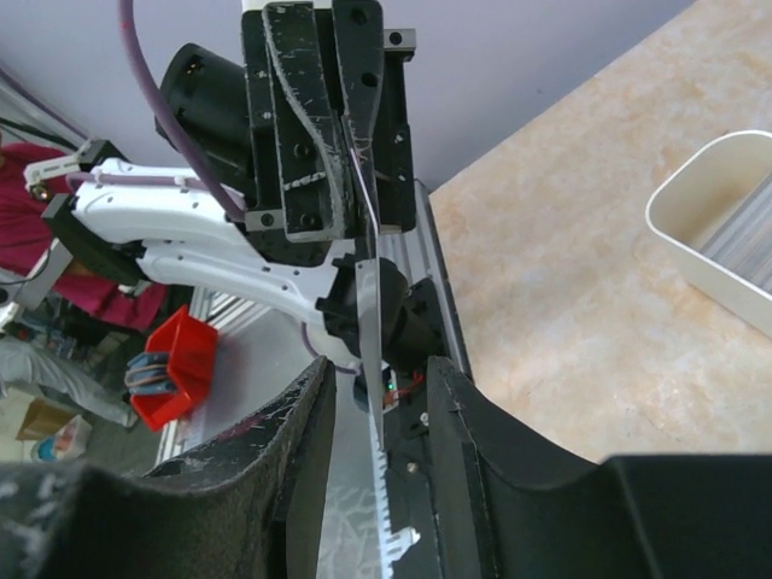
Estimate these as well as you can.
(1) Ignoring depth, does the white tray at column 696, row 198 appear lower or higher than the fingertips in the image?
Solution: Higher
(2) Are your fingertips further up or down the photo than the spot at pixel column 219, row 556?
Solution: Up
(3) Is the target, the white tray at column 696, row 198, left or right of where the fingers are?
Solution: Right!
